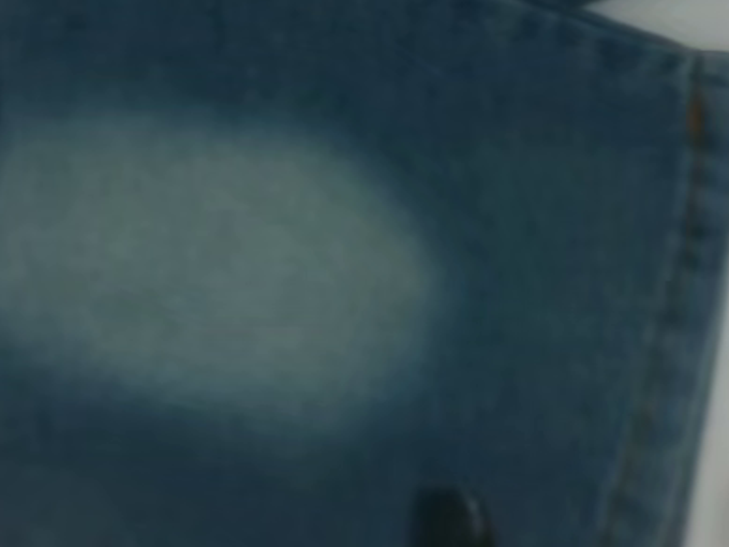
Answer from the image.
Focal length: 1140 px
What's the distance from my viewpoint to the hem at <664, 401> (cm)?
Estimated at 32.3 cm.
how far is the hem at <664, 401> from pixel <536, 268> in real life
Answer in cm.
They're about 5.2 cm apart.
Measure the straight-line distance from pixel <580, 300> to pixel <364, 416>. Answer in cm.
Just about 7.3 cm.
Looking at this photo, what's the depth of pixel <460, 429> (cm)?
I'd estimate 33.8 cm.
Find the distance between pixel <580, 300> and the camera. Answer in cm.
Around 33.3 cm.
